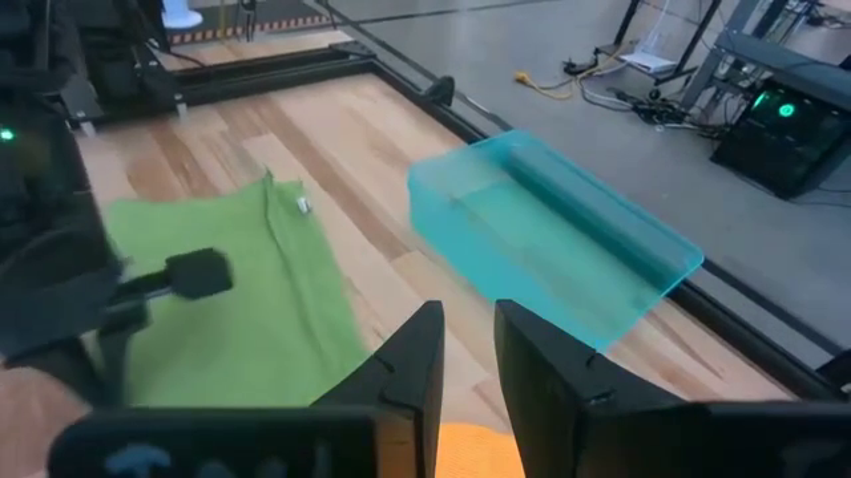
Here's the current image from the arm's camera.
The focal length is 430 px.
Input: In which lateral direction, left or right, does the green towel seen at <249, 347> sit relative to the gripper? Tell me briefly.
Output: Left for the green towel seen at <249, 347>.
Input: please estimate depth for the green towel seen at <249, 347>
Tell me briefly.
Output: Approximately 35.0 centimeters.
Input: To get the green towel seen at <249, 347> straight ahead of the gripper, up or down in its camera view? Tell me briefly.
Output: Down.
